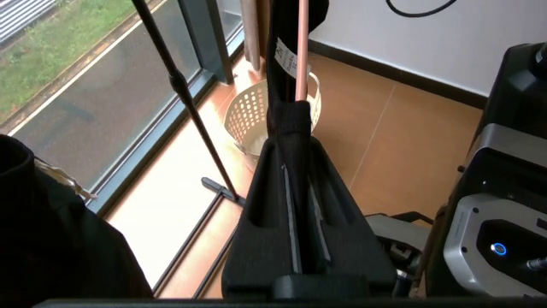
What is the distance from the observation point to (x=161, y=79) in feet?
4.57

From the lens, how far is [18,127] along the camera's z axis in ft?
2.98

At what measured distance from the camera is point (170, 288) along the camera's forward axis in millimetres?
1125

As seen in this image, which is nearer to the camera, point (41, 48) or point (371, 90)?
point (41, 48)

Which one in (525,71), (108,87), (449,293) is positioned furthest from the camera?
(108,87)

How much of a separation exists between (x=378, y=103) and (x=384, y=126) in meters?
0.15

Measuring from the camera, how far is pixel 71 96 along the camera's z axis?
40.06 inches

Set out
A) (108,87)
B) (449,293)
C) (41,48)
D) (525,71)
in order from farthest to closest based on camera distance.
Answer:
(108,87), (41,48), (525,71), (449,293)

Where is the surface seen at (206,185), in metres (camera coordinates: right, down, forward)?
(-0.311, 0.144, 1.326)

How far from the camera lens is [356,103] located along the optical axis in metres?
1.53

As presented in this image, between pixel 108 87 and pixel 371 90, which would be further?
pixel 371 90

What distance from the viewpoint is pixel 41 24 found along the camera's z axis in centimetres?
84.2

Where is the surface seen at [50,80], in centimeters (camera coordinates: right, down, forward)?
(-75.0, -25.2, 93.2)

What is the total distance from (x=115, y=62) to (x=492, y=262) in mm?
1309

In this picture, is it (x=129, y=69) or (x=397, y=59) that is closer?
(x=129, y=69)

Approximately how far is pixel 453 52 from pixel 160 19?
1398 mm

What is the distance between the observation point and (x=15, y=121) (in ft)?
2.93

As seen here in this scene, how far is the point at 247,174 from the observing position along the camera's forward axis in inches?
53.59

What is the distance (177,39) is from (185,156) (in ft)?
1.93

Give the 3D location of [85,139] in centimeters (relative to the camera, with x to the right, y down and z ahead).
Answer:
(-77.9, -6.7, 114.9)

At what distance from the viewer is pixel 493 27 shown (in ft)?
3.85

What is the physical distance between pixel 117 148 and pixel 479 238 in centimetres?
140.8

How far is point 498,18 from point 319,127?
2.874 ft
